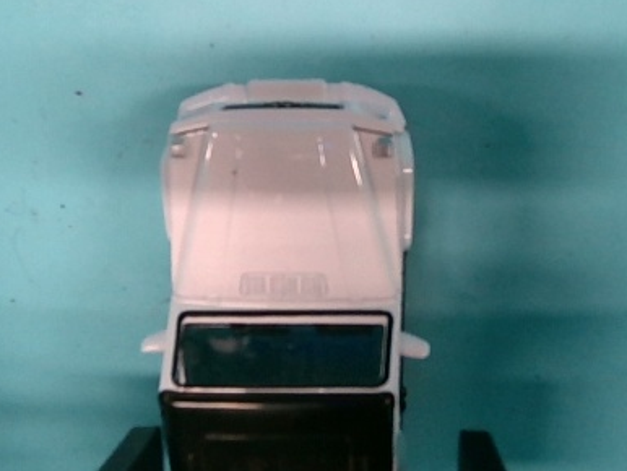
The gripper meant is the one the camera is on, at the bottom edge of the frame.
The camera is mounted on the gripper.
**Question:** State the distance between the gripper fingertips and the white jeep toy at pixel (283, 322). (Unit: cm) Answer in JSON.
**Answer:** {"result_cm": 6.1}

